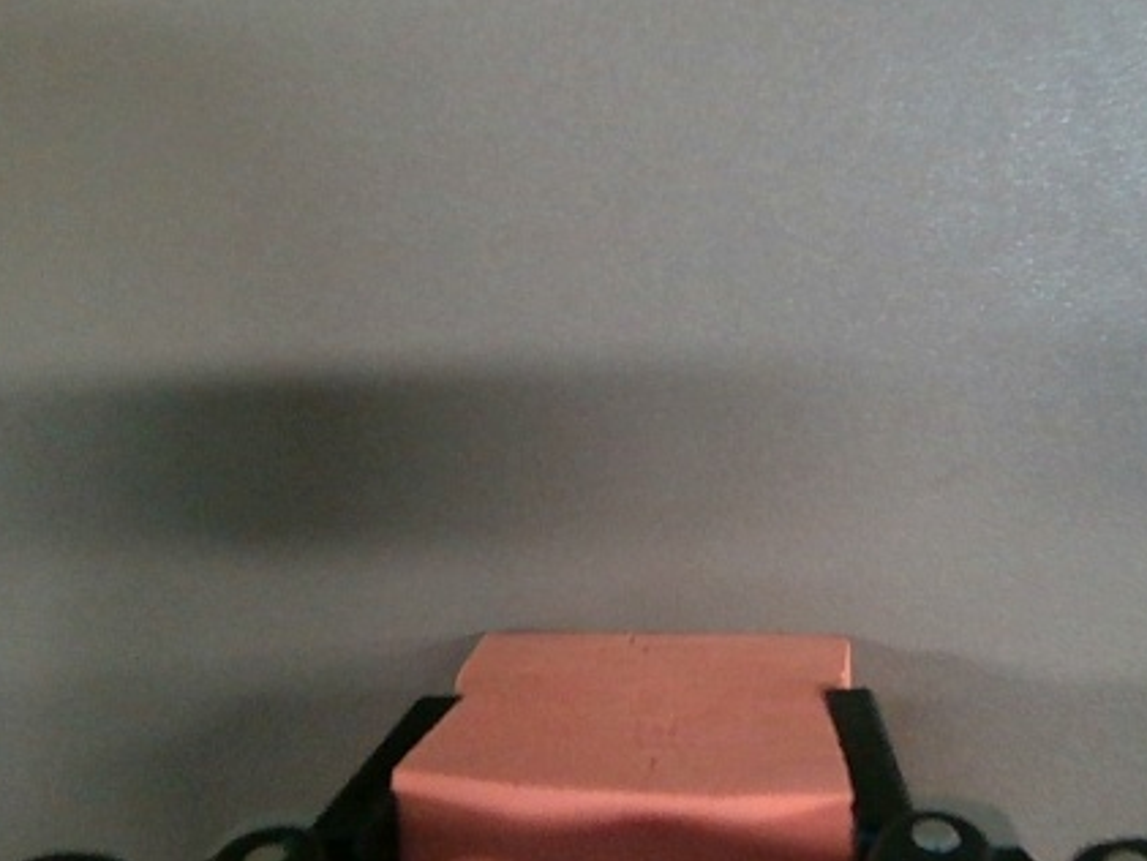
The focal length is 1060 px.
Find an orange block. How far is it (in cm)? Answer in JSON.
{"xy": [625, 818], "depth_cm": 11.6}
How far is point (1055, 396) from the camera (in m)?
0.17
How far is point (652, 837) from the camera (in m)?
0.12
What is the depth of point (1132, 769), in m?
0.17
